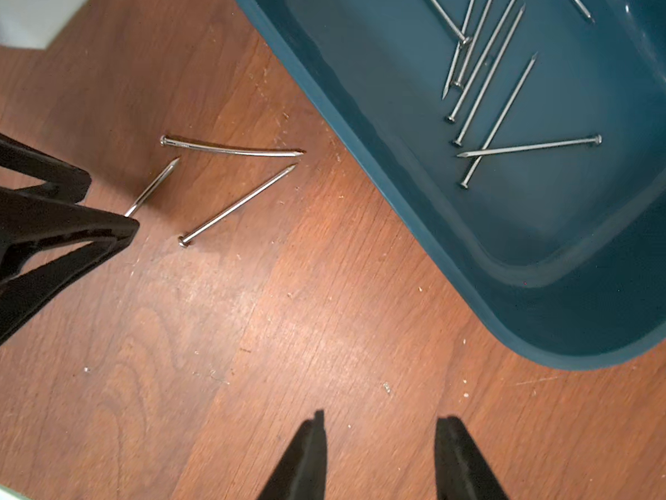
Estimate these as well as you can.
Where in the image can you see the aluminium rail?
I can't spot any aluminium rail.
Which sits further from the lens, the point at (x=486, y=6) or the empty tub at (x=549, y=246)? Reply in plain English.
This image doesn't seem to have an empty tub in it.
